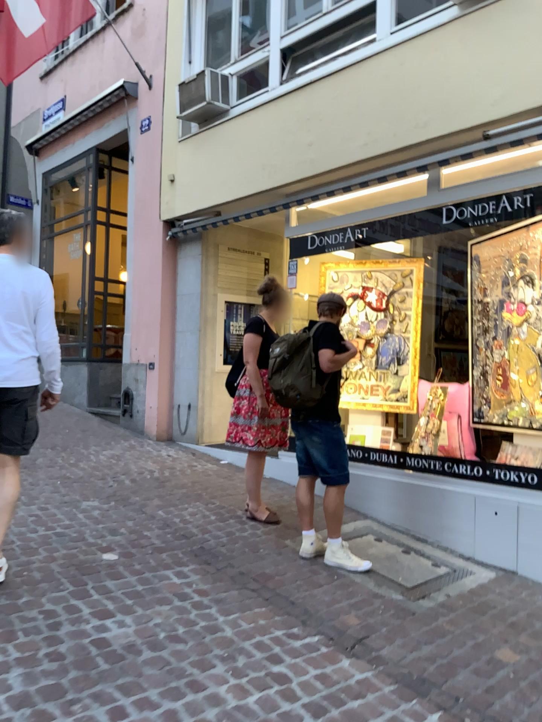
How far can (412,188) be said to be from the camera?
4.50m

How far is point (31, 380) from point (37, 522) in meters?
1.08

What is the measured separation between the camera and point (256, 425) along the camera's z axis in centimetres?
425

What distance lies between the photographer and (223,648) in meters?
2.59

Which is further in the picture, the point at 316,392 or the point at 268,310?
the point at 268,310

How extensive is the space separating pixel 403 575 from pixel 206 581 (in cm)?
120

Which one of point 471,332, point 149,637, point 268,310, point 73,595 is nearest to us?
point 149,637

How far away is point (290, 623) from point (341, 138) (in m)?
3.52

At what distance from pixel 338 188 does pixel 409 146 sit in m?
0.69

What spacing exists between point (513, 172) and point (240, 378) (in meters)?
2.35

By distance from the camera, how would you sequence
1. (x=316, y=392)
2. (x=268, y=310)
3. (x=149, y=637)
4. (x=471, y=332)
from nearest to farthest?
(x=149, y=637), (x=316, y=392), (x=268, y=310), (x=471, y=332)

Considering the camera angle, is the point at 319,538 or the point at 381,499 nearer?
the point at 319,538

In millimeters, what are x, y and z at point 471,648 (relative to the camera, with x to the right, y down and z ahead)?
(955, 1402, 2854)

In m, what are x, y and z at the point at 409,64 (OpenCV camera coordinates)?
(1.00, -2.07, 4.31)

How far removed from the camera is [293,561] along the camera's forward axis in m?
3.64

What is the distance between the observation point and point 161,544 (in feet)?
11.9

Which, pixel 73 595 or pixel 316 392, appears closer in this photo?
pixel 73 595

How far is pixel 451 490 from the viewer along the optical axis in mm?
4133

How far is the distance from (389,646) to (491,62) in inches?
138

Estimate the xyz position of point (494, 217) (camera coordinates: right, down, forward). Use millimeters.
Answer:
(1526, -927, 4102)

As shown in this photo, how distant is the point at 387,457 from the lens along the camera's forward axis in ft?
15.3

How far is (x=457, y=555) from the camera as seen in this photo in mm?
4012

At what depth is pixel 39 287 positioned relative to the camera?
10.2 feet
